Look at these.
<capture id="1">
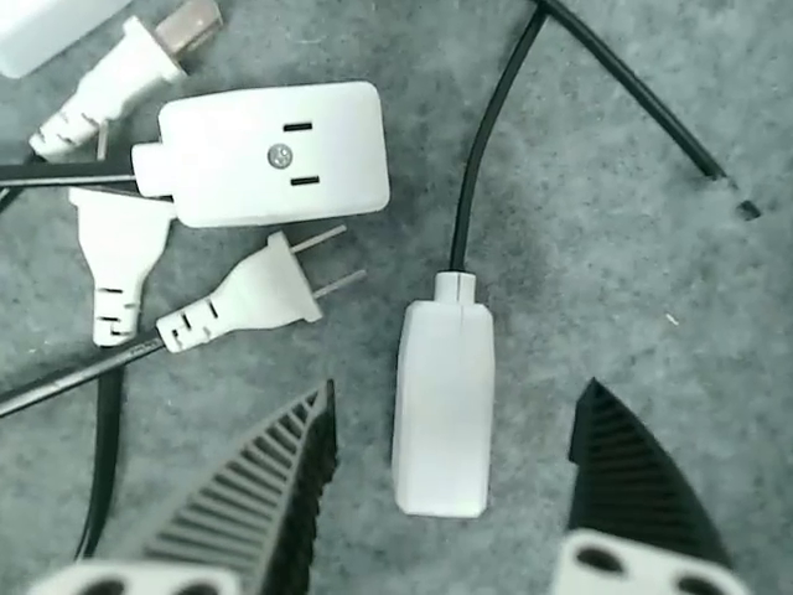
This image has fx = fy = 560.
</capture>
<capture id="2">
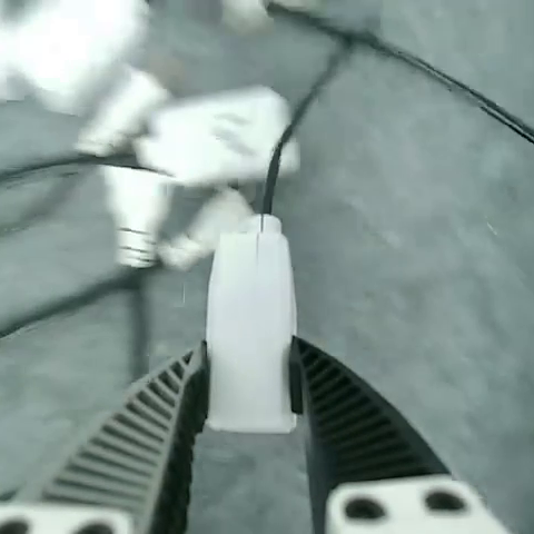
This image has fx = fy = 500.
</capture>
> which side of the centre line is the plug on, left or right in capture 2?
left
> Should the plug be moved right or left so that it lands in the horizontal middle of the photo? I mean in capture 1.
right
